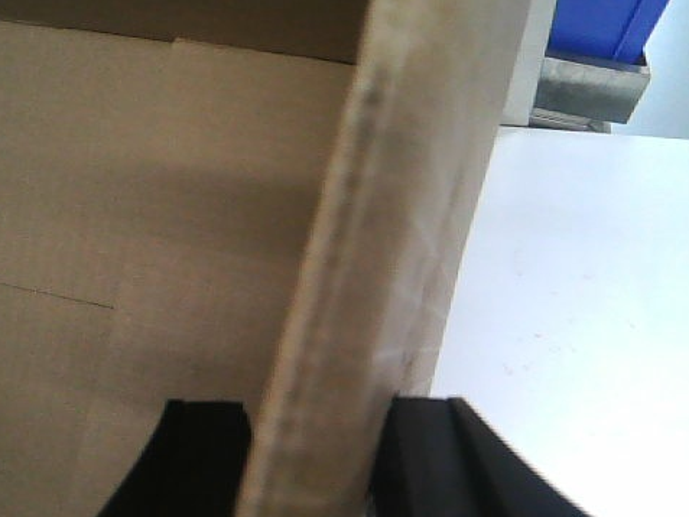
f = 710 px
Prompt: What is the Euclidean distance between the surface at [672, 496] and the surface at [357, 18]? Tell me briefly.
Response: They're about 425 mm apart.

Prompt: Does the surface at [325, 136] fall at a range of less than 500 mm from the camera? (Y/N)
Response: Y

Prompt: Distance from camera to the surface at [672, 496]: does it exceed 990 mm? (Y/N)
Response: N

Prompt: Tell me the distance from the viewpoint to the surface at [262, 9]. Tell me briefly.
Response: Roughly 284 mm from the viewpoint.

